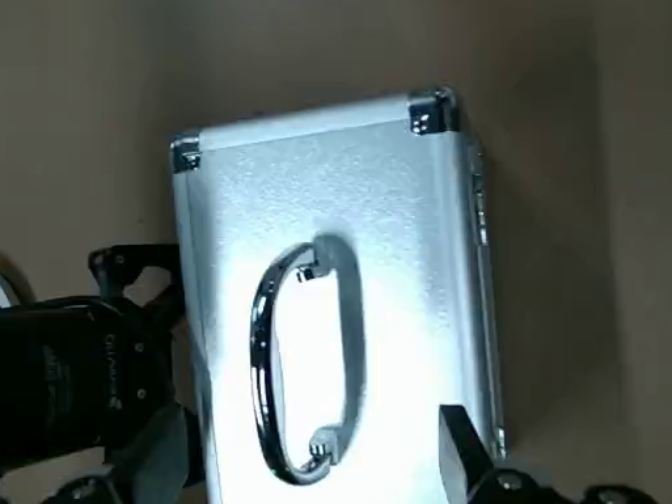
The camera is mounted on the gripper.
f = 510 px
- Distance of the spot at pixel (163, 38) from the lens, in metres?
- Somewhere near 0.445 m.
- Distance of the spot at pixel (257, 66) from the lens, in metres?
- Somewhere near 0.419 m.
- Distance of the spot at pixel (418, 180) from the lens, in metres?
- Somewhere near 0.231 m.
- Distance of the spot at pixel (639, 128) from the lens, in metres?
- Somewhere near 0.335 m.
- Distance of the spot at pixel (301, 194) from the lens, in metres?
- Somewhere near 0.249 m.
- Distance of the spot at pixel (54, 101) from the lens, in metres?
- Somewhere near 0.489 m.
